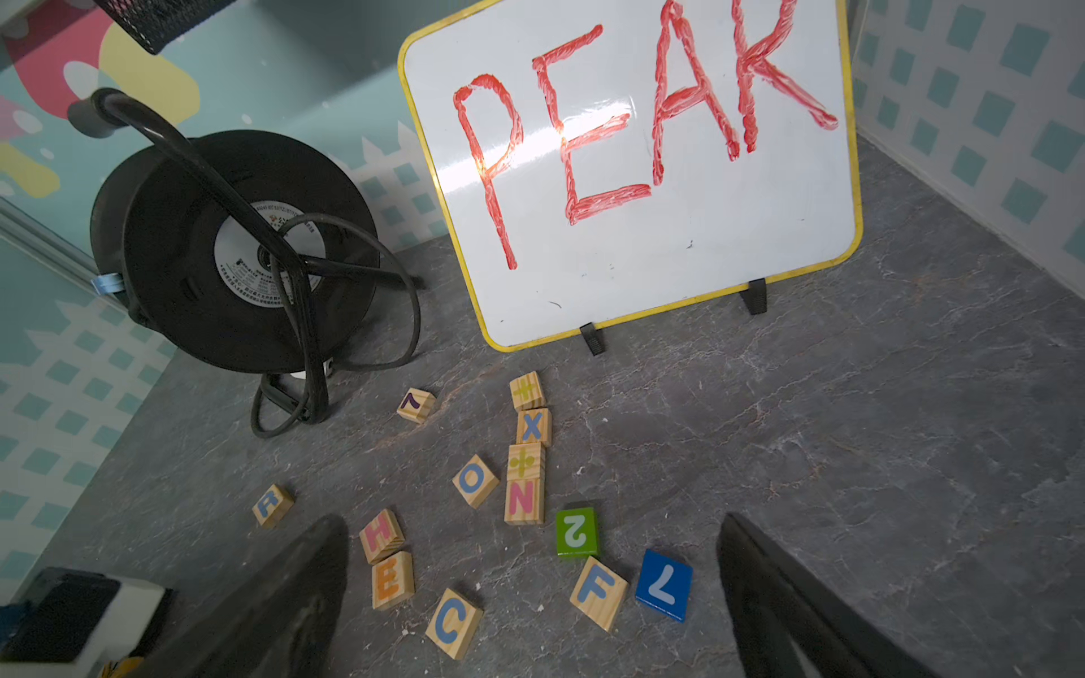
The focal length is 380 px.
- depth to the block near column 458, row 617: 276mm
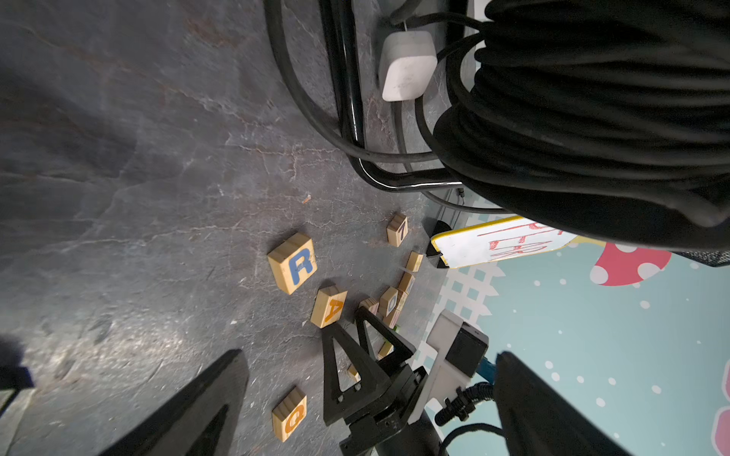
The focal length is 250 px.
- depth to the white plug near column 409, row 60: 177mm
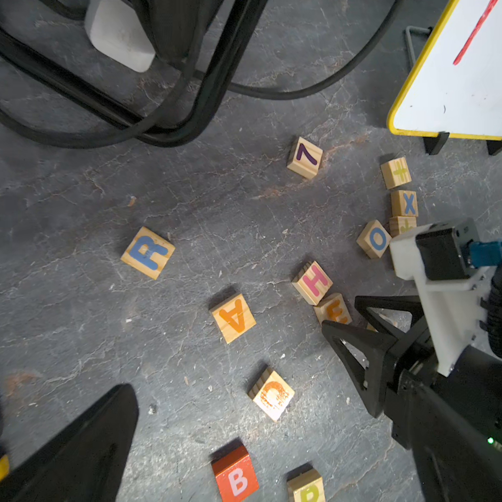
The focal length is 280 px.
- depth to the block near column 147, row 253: 218mm
